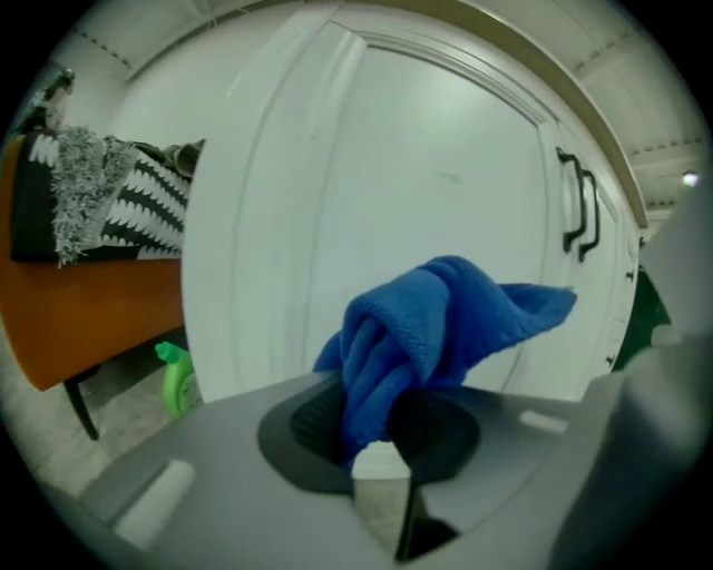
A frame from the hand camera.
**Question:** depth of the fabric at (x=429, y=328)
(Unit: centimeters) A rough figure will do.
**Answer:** 8 centimeters

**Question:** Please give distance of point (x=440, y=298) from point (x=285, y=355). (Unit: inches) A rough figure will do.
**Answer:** 4 inches

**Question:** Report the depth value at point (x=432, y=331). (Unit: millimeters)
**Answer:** 77 millimeters

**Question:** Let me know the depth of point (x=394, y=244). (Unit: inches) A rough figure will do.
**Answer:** 4 inches

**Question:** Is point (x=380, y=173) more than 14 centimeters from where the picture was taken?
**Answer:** no

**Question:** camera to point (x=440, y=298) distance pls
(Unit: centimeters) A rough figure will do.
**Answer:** 8 centimeters

